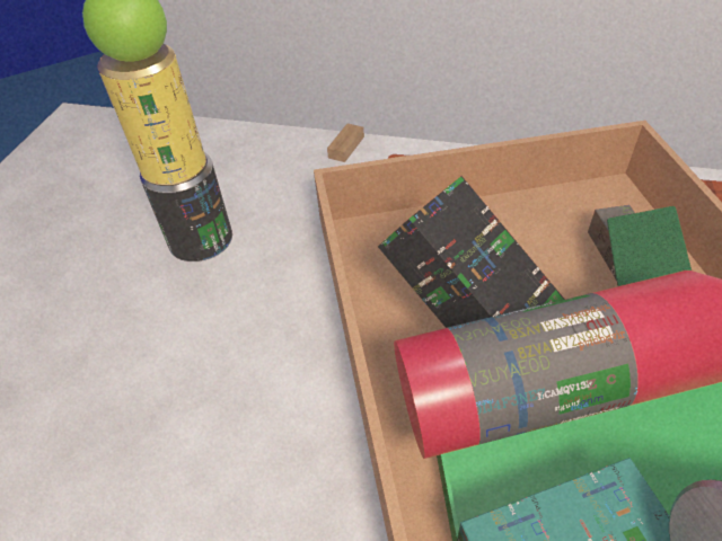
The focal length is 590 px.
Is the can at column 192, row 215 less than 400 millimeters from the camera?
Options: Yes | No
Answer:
No
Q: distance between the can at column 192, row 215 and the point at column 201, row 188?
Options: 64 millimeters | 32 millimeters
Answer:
32 millimeters
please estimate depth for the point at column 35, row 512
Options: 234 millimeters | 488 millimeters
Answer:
488 millimeters
